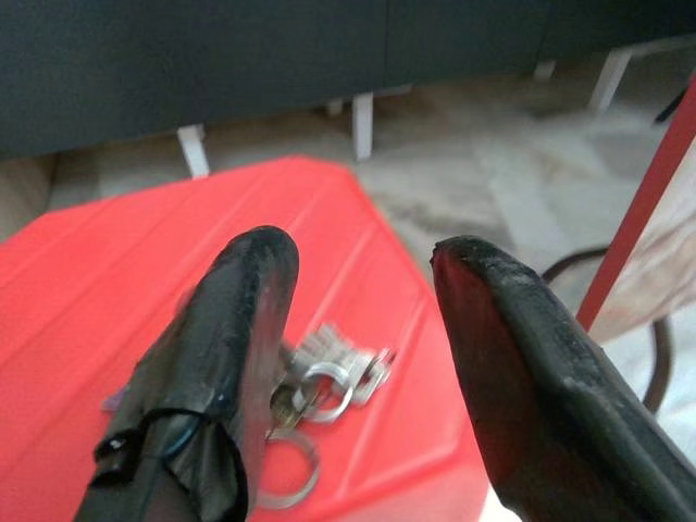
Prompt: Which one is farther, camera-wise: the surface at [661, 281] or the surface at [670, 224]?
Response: The surface at [661, 281]

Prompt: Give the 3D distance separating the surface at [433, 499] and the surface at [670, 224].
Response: About 30 centimeters

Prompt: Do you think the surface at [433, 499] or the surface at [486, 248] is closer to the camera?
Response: The surface at [486, 248]

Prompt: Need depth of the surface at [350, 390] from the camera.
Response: About 20 centimeters

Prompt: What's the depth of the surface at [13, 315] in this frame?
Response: About 25 centimeters

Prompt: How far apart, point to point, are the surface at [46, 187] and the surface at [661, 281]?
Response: About 122 centimeters

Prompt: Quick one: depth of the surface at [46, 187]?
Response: About 105 centimeters

